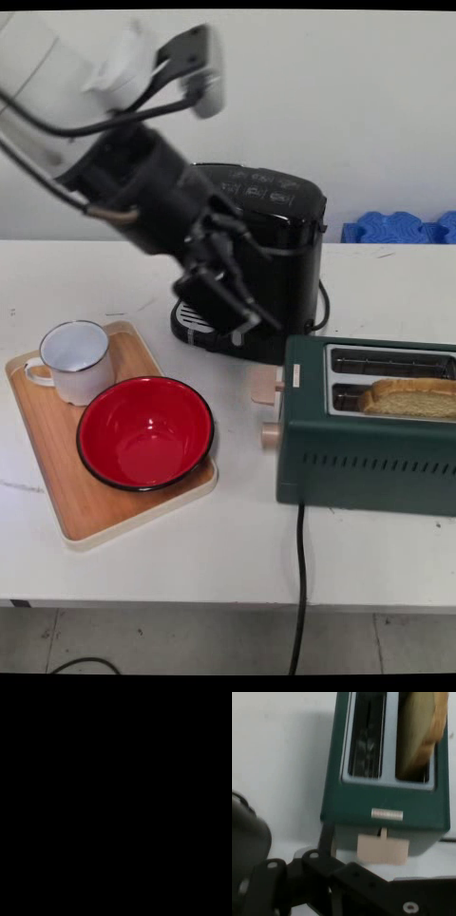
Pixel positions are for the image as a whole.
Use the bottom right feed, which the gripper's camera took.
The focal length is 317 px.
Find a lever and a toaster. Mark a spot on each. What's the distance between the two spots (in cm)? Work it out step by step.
Lever: pixel (383, 848), depth ≈ 32.3 cm
Toaster: pixel (388, 798), depth ≈ 31.7 cm
Offset in the image plane ≈ 5.2 cm
Depth offset = 32.3 - 31.7 = 0.6 cm
Distance = √(offset in the image plane² + depth offset²) = √(5.2² + 0.6²) = 5.2 cm
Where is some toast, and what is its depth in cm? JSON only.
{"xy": [425, 721], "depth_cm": 31.8}
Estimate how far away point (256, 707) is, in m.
0.561
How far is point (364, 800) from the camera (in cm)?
31.6
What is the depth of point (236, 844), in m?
0.348
